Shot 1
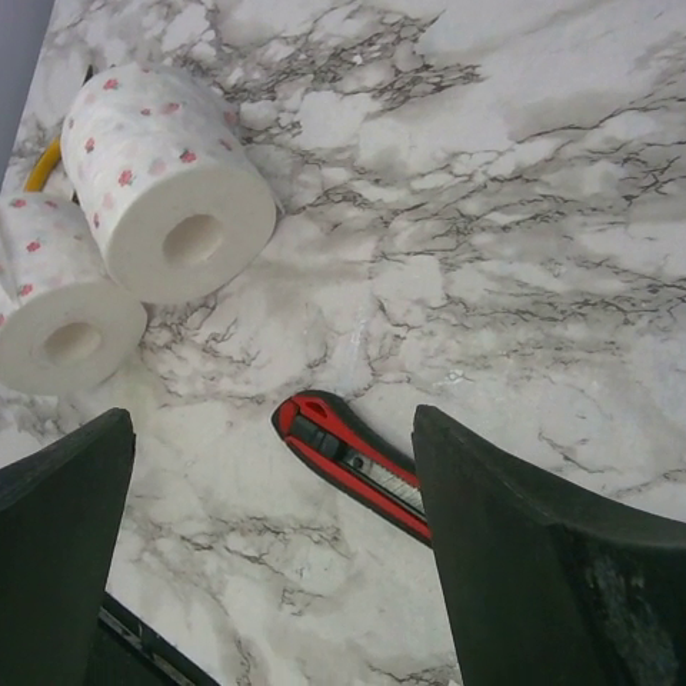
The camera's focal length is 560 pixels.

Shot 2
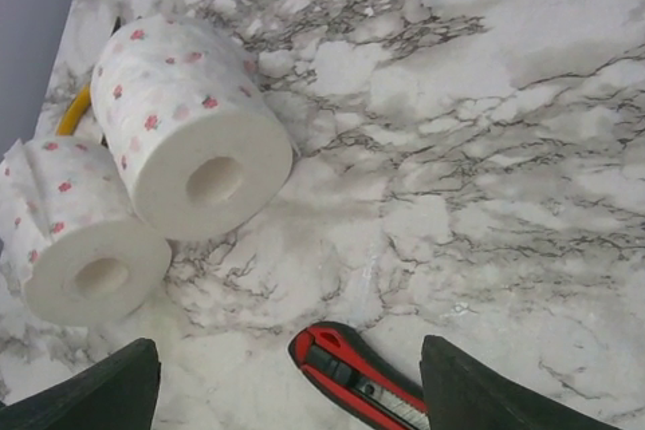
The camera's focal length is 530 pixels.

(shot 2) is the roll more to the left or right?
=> Left
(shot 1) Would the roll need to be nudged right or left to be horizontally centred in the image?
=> Right
